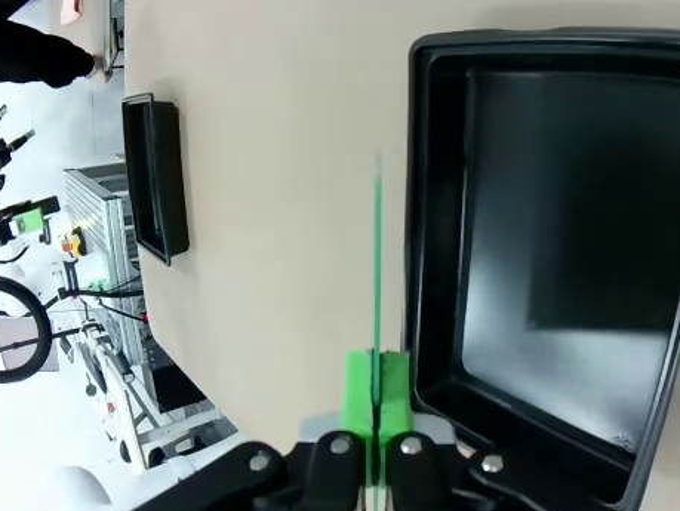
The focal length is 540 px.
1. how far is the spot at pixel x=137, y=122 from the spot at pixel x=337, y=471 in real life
Straight line: 617 millimetres.
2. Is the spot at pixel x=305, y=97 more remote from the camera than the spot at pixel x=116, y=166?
no
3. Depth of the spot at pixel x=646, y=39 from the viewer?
Close to 141 millimetres.
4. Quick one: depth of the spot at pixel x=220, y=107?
That's 459 millimetres.
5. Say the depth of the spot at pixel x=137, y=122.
Close to 619 millimetres.
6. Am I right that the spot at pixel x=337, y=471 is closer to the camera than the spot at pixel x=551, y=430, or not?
yes
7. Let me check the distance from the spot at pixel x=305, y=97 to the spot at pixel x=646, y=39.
Roughly 246 millimetres.
